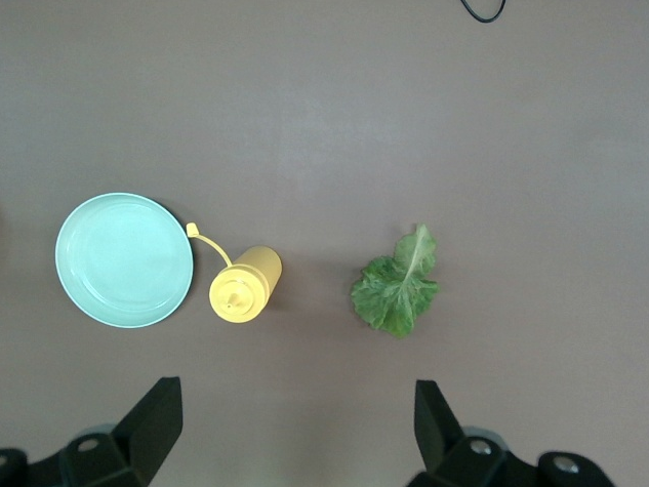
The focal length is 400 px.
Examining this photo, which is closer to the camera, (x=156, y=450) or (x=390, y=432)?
(x=156, y=450)

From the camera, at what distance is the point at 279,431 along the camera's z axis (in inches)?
25.01

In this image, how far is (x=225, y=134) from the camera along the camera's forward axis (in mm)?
571

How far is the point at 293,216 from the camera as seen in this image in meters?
0.586

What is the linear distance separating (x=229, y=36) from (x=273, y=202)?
238 mm

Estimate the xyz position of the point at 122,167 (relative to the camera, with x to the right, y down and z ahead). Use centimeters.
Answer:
(-29.4, -11.0, 57.8)

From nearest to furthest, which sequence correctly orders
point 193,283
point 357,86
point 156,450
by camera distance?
point 156,450
point 357,86
point 193,283

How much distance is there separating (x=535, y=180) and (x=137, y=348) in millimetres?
654

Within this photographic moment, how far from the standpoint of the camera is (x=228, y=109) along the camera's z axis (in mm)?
566

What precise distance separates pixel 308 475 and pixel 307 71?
630mm

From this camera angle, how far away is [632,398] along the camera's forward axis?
2.051 ft

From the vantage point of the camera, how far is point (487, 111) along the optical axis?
22.21 inches

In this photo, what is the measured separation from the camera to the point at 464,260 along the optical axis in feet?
1.951

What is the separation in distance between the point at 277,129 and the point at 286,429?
1.530 ft

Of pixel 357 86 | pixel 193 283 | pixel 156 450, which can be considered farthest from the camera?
pixel 193 283

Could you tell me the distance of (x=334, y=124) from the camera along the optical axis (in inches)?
22.36

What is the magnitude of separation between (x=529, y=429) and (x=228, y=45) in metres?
0.748

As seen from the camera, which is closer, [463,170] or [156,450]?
[156,450]

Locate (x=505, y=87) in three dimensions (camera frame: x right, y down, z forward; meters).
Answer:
(0.259, -0.222, 0.560)

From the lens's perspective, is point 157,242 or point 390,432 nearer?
point 157,242

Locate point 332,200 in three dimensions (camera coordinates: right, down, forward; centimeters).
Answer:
(1.2, -6.3, 58.3)

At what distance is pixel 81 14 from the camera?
1.803 feet

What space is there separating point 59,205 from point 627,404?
93.6 cm
